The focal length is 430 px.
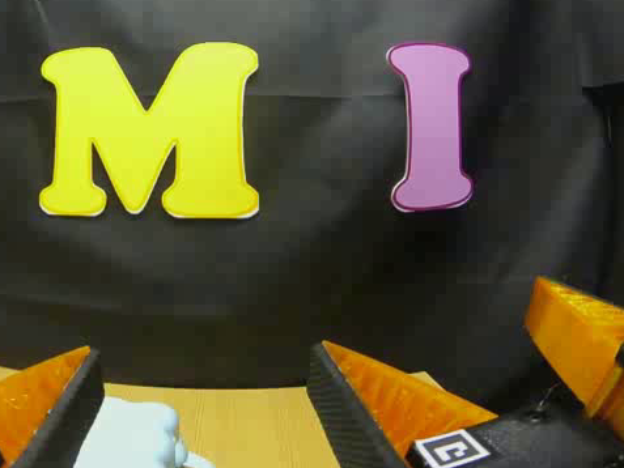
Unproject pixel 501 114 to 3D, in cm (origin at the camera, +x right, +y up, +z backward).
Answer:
(35.9, 22.6, -67.8)

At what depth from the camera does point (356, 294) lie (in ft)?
2.28

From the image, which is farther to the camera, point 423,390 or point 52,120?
point 52,120

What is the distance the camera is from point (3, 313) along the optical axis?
56.1 centimetres

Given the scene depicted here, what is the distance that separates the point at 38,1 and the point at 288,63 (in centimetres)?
45.8

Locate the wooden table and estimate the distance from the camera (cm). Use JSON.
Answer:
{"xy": [267, 442], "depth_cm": 52.5}

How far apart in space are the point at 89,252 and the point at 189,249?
0.16 m

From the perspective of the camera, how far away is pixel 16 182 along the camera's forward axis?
1.746 feet

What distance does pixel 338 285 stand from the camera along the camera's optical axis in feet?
2.24

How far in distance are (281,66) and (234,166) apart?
0.20 metres

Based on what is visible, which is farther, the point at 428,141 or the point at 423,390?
the point at 428,141

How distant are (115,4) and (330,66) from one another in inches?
14.93

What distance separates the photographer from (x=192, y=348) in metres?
0.65

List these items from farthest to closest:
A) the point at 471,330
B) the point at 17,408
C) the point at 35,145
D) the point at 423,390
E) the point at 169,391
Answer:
the point at 471,330, the point at 169,391, the point at 35,145, the point at 423,390, the point at 17,408

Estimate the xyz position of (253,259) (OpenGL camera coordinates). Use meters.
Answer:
(-0.090, -0.046, -0.638)

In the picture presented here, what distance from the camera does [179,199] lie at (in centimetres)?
59.4

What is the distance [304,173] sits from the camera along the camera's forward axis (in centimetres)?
63.5

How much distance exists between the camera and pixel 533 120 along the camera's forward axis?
669mm
